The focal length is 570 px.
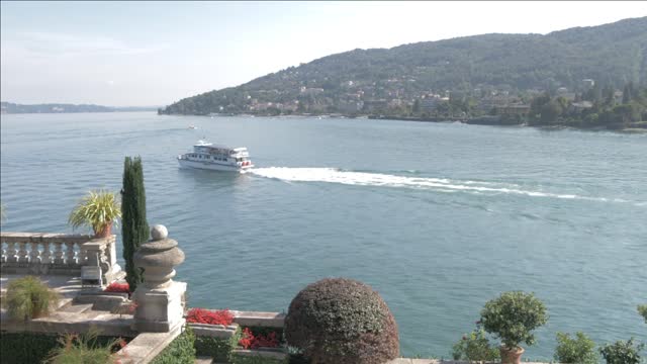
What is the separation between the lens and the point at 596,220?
34.3 metres

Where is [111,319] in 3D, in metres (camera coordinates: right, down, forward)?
(-3.24, 2.10, 8.78)

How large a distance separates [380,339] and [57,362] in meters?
3.93

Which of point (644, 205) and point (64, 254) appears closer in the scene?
point (64, 254)

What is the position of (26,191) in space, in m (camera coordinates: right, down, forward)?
(-24.91, 0.81, 48.12)

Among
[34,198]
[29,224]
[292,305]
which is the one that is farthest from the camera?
[34,198]

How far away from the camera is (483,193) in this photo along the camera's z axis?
42.8m

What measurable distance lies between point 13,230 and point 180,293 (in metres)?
30.2

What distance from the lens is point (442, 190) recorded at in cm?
4434

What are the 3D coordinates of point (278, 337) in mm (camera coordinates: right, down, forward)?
(-698, 2406, 8891)

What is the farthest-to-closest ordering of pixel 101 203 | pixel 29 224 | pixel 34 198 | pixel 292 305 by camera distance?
1. pixel 34 198
2. pixel 29 224
3. pixel 101 203
4. pixel 292 305

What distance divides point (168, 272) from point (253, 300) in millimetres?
14169

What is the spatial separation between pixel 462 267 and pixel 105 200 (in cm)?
1846

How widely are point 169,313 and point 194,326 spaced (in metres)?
0.59

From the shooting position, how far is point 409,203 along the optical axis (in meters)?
40.7

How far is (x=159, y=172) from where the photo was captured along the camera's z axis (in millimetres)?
59438

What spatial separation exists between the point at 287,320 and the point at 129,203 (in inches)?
188

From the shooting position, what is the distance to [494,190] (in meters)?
43.7

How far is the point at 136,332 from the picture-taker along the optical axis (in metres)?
8.33

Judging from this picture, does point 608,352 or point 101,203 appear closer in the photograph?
point 608,352

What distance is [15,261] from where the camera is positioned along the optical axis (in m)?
12.0

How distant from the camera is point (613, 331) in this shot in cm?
1923

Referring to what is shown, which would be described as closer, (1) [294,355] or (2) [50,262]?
(1) [294,355]
